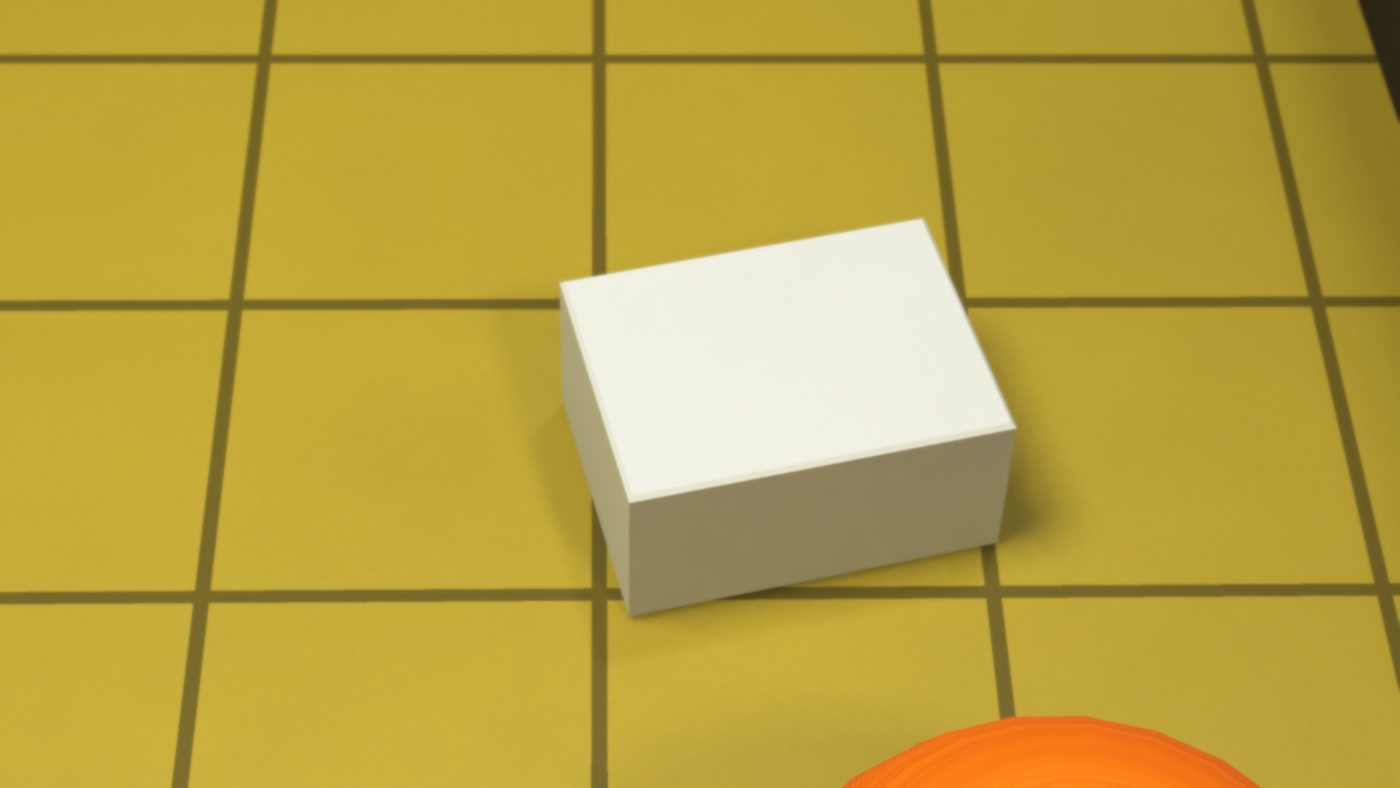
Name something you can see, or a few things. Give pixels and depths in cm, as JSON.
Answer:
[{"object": "block", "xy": [782, 415], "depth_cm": 32.9}]

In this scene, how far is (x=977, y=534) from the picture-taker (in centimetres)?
34.3

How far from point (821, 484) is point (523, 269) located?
6.7 centimetres

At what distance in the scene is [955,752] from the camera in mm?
262

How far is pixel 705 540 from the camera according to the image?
330mm

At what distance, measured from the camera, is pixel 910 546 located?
342mm

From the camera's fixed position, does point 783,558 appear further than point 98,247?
No

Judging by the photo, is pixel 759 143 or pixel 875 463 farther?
pixel 759 143

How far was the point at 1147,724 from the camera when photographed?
1.080 feet

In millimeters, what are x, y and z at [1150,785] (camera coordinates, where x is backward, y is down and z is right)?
(-254, 36, 41)

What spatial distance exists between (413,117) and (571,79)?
2.4cm

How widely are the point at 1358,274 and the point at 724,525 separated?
0.345ft

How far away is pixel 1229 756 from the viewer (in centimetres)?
32.7

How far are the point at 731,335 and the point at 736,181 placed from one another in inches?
2.18

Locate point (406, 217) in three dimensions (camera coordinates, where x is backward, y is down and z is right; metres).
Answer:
(-0.382, -0.024, -0.040)

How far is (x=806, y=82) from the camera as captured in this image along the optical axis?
1.316 feet

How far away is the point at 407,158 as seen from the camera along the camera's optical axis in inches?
15.32

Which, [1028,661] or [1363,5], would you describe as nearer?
[1028,661]
